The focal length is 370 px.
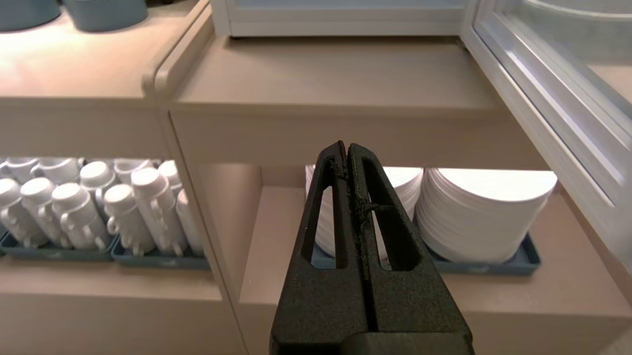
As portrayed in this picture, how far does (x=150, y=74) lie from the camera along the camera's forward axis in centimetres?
43.3

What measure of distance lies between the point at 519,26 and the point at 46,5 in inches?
28.35

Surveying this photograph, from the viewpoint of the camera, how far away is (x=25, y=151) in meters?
0.516

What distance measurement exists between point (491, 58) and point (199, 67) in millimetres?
361

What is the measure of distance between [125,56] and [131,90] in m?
0.101

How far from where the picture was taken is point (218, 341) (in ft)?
3.096

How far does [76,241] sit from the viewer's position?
0.839 m

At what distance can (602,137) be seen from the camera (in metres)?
0.262

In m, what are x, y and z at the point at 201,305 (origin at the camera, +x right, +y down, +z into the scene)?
(-0.249, 0.281, 0.822)

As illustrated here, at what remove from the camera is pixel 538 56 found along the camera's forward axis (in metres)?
0.341

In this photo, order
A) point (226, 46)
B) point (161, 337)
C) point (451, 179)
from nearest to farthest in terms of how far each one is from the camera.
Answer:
point (226, 46) → point (451, 179) → point (161, 337)

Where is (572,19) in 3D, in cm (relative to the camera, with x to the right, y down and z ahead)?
(23.4, -14.4, 33.8)

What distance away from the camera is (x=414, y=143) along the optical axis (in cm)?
46.7

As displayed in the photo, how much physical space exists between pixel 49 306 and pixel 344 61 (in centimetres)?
86.6

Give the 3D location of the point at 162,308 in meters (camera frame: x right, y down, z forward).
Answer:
(-0.344, 0.294, 0.840)

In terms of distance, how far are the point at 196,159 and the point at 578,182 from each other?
434 mm

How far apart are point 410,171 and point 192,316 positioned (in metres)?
0.584

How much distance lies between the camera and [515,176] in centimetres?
71.1

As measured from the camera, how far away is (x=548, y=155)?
0.999 feet

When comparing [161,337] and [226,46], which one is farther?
[161,337]

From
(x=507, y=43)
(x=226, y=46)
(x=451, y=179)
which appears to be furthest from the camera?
(x=451, y=179)

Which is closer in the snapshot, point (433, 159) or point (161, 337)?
point (433, 159)

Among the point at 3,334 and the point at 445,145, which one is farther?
the point at 3,334
